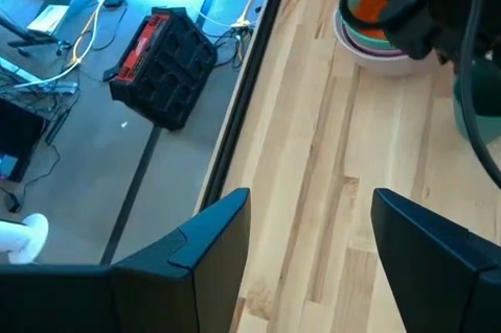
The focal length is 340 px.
Q: Which way is the white bowl @ 383,66 from the gripper, left or right?
A: right
Q: Is the white bowl @ 383,66 beyond where the jaws end up after a 0.3m advance along their pointing direction? Answer yes or no.
A: yes
Q: Estimate the vertical offset, in the gripper's frame, from the end-effector axis to the white bowl @ 383,66. Give it in m.
A: up by 0.003m
